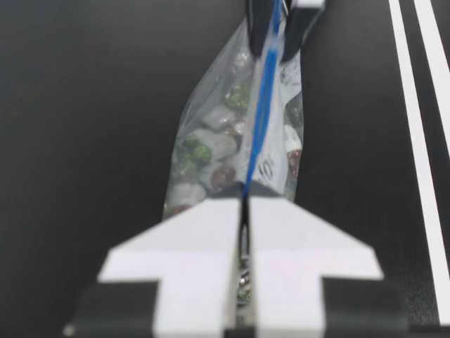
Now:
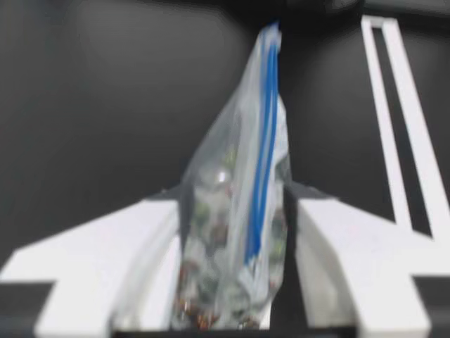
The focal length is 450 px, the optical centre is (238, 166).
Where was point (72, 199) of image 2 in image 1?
[56, 138]
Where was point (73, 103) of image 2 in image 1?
[59, 30]
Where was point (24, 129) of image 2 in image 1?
[2, 58]
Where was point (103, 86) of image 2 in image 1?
[92, 13]
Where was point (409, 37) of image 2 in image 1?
out of view
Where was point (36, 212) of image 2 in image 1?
[15, 150]
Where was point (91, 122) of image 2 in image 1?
[79, 53]
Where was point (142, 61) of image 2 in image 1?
out of view
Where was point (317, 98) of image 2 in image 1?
[333, 35]
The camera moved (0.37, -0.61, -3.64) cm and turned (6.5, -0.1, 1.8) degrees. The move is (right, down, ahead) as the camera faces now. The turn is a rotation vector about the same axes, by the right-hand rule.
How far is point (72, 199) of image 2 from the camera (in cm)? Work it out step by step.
Match in image 1: (56, 138)
Lens distortion: small
Corrected for the turn = (56, 138) rotated by (-6.5, 0.1, -1.8) degrees = (57, 195)
Parallax in x = 57 − 72 = -15 px
Pixels from centre = 57 − 238 = -181 px
Depth = (focal length × move right − pixels from centre × move ahead) ÷ parallax = (450 × 0.37 − (-181) × (-3.64)) ÷ (-15) = (166.5 − 658.84) ÷ (-15) = -492.34 ÷ (-15) = 32.8 cm
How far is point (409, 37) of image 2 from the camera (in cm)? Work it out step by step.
Match in image 1: out of view, so can't triangulate
Estimated depth ≈ 53.6 cm
